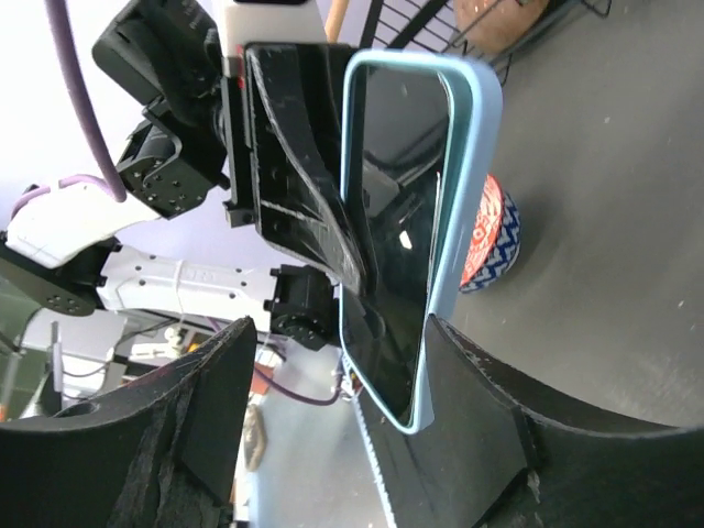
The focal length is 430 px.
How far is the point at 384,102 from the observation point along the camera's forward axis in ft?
0.518

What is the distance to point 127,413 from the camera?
70mm

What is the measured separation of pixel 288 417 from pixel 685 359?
0.653 m

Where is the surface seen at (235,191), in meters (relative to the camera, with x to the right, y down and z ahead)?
(-0.065, -0.042, 0.240)

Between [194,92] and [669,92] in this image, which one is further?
[669,92]

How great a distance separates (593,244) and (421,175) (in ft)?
0.777

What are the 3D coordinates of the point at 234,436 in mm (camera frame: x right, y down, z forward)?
(-32, 47, 118)

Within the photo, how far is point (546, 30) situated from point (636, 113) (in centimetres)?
19.1

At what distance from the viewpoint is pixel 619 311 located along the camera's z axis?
287 millimetres

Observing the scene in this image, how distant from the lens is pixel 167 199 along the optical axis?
0.334 m

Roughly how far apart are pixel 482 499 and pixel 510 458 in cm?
2.2

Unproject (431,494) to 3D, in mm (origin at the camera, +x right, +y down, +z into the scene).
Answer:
(72, 203, 384)

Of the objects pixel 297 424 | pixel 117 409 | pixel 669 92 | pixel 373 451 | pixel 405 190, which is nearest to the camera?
pixel 117 409

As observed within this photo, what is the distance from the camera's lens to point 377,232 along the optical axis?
0.183 meters

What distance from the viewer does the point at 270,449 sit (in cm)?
81.3

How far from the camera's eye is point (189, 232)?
30.76 inches

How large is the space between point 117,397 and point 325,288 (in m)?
0.453

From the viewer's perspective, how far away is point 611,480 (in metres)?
0.051

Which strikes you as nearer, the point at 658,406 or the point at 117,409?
the point at 117,409

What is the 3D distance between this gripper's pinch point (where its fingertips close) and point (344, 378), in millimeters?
491

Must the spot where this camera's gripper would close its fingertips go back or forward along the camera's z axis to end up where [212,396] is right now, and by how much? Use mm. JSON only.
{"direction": "back", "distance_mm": 50}

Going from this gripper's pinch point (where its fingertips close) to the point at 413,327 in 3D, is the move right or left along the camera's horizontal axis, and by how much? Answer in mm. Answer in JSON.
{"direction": "right", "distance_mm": 27}

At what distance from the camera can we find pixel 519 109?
17.96 inches

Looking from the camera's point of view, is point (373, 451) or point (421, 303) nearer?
point (421, 303)

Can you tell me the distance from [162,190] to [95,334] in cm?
61.3

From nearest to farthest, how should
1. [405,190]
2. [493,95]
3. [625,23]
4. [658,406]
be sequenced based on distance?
1. [493,95]
2. [405,190]
3. [658,406]
4. [625,23]

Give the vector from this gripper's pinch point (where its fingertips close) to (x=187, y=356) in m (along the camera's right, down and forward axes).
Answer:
(-0.036, 0.002, -0.045)
